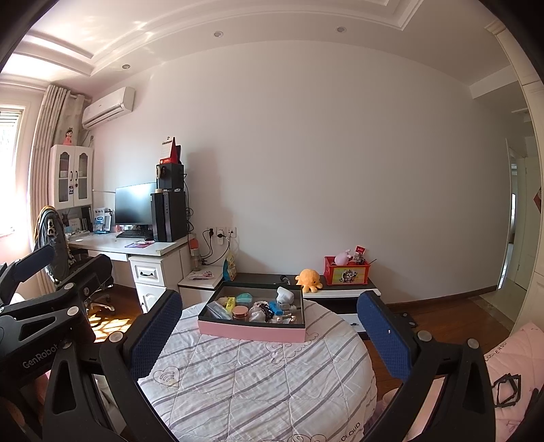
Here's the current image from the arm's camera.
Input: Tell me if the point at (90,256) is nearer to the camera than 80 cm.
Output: no
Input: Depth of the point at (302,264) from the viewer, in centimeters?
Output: About 168.3 cm from the camera.
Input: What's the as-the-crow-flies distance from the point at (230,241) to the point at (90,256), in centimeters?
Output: Looks like 123.3 cm.
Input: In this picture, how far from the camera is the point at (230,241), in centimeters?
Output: I'd estimate 170.1 cm.
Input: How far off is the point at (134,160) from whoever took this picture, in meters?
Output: Somewhere near 1.675 m.
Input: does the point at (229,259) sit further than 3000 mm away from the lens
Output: no
